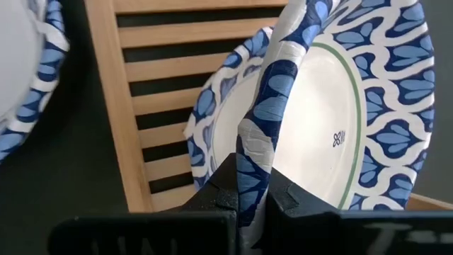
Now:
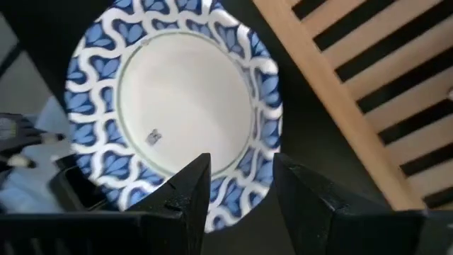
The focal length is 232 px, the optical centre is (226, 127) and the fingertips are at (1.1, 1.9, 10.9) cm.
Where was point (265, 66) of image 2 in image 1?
[52, 35]
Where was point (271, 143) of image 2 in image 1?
[21, 114]
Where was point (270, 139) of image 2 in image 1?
[21, 110]
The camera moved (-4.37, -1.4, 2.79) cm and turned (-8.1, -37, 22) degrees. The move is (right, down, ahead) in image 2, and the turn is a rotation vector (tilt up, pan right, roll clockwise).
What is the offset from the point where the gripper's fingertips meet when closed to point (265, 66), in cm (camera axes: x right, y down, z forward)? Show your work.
Same point in image 1: (52, 35)
Lens distortion: small
Corrected for the turn = (52, 35) rotated by (8.1, 37, -22) degrees = (199, 56)
Parallax in x = 199 - 265 = -66 px
Pixels from centre = 199 - 226 = -27 px
Depth = (focal length * move right - pixels from centre * move ahead) / parallax = (232 * (-4.37) - (-27) * 2.79) / (-66) = (-1013.84 - (-75.33)) / (-66) = -938.51 / (-66) = 14.2 cm
Right of the camera = (x - centre x) * depth / focal length = (265 - 226) * 14.2 / 232 = 2.4 cm
Down from the camera = (y - centre y) * depth / focal length = (66 - 127) * 14.2 / 232 = -3.7 cm
Offset = (right, down, depth) - fingertips = (2.4, -3.7, 14.2) - (1.1, 1.9, 10.9) = (1.3, -5.6, 3.3) cm
Between the fingers? no
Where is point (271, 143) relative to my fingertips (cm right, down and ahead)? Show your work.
Same point in image 1: (21, 114)
Lens distortion: small
Corrected for the turn = (21, 114) rotated by (8.1, 37, -22) degrees = (207, 122)
Parallax in x = 207 - 271 = -64 px
Pixels from centre = 207 - 226 = -19 px
Depth = (focal length * move right - pixels from centre * move ahead) / parallax = (232 * (-4.37) - (-19) * 2.79) / (-64) = (-1013.84 - (-53.01)) / (-64) = -960.83 / (-64) = 15.0 cm
Right of the camera = (x - centre x) * depth / focal length = (271 - 226) * 15.0 / 232 = 2.9 cm
Down from the camera = (y - centre y) * depth / focal length = (143 - 127) * 15.0 / 232 = 1.0 cm
Offset = (right, down, depth) - fingertips = (2.9, 1.0, 15.0) - (1.1, 1.9, 10.9) = (1.8, -0.9, 4.1) cm
Between the fingers? no
